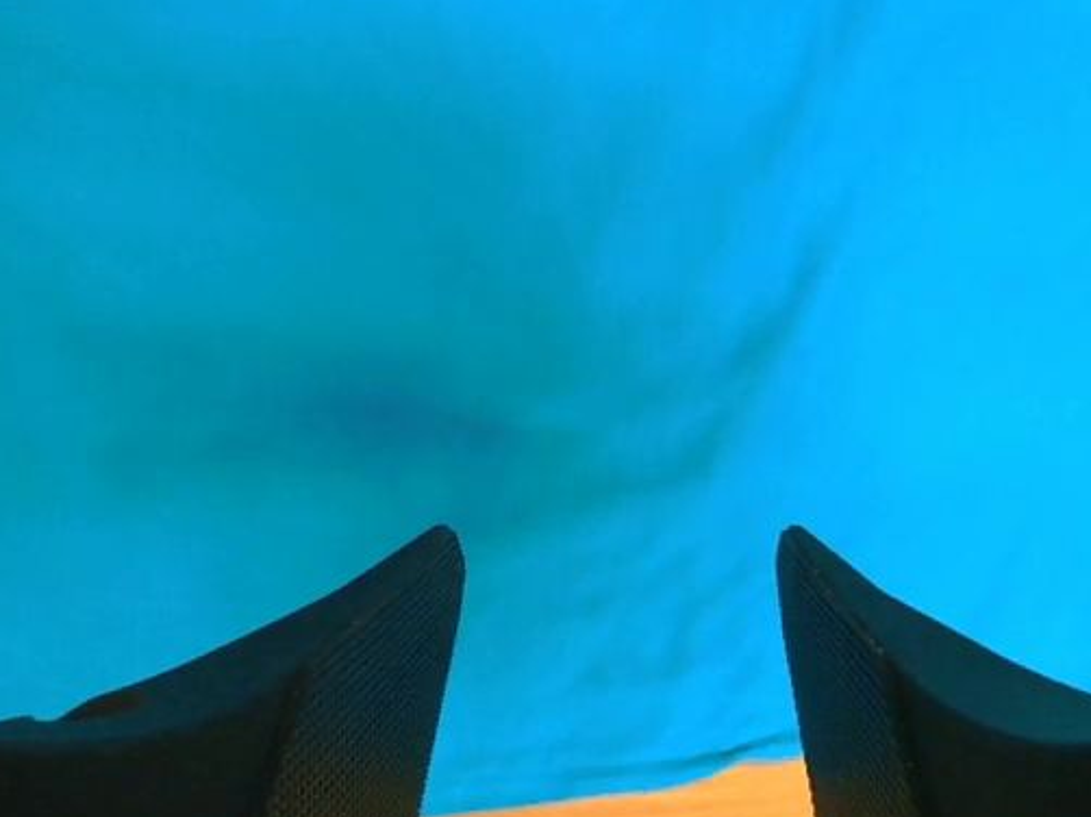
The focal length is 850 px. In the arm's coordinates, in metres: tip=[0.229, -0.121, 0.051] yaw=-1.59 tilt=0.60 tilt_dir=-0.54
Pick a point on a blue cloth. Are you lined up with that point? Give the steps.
Blue cloth: at (611, 244)
Spot straight below the gripper: (559, 447)
Error right in the picture ≈ 0.012 m
Error up in the picture ≈ 0.043 m
Picture right, in the arm's axes = (cos(yaw), sin(yaw)) = (cos(-1.59), sin(-1.59)) = (-0.019, -1.000)
Picture up, in the arm's axes = (-sin(yaw), cos(yaw)) = (1.000, -0.019)
Move = error right × picture right + error up × picture up = 0.012 × (-0.019, -1.000) + 0.043 × (1.000, -0.019) = (0.043, -0.013) m
Target = tip + move = (0.229, -0.121) + (0.043, -0.013) = (0.272, -0.134) m
Length of the move = √(0.043² + (-0.013)²) = 0.045 m
Lined up (within 0.02 m)? 0.045 ≥ 0.02, so no
